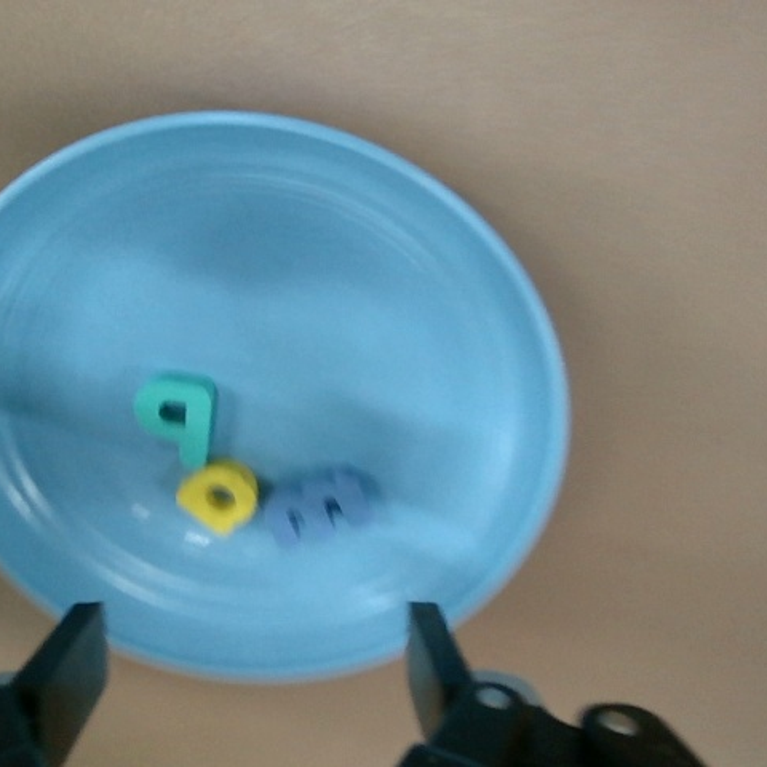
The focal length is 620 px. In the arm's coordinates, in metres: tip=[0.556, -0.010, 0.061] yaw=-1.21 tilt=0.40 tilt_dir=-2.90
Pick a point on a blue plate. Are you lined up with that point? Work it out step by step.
Blue plate: at (264, 254)
Going straight down, the gripper lands at: (274, 481)
Gap right in the image: about 0.000 m
Gap up in the image: about 0.081 m
Image right, in the arm's axes = (cos(yaw), sin(yaw)) = (cos(-1.21), sin(-1.21)) = (0.353, -0.936)
Image up, in the arm's axes = (-sin(yaw), cos(yaw)) = (0.936, 0.353)
Move = gap right * image right + gap up * image up = 0.000 * (0.353, -0.936) + 0.081 * (0.936, 0.353) = (0.076, 0.029) m
New position = tip + move = (0.556, -0.010) + (0.076, 0.029) = (0.632, 0.019) m
Length of the move = sqrt(0.076^2 + 0.029^2) = 0.081 m
Lined up (within 0.02 m)? 0.081 >= 0.02, so no
